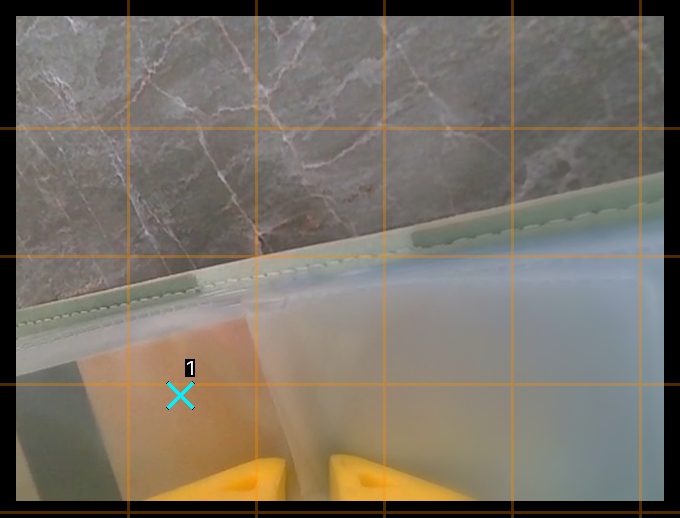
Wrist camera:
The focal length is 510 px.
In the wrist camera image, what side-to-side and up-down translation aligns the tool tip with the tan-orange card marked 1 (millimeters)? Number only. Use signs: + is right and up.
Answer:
(-25, 12)
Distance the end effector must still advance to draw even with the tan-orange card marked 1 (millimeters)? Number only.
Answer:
9
